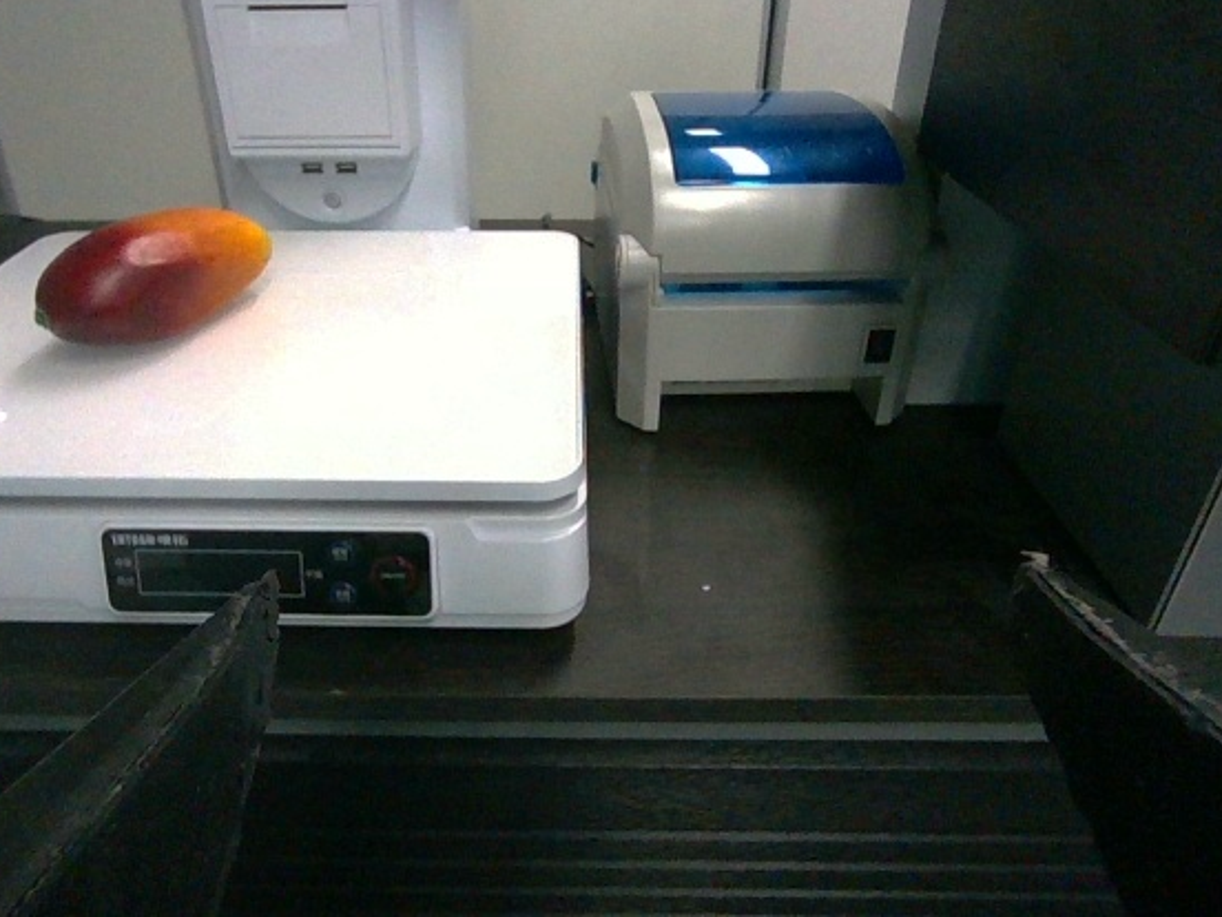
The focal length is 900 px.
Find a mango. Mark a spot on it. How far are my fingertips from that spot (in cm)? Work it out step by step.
Where the fingertips would meet: at (626, 604), depth ≈ 10.1 cm
Mango: at (149, 273), depth ≈ 41.3 cm
Forward = object depth − fingertip depth = 41.3 − 10.1 = 31.2 cm
Right of the fingertips ≈ -19.2 cm
Down from the fingertips ≈ -8.2 cm
Distance = √(forward² + right² + down²) = √(31.2² + (-19.2)² + (-8.2)²) = 37.5 cm
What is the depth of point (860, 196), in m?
0.478
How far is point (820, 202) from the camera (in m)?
0.478
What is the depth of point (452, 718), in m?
0.369
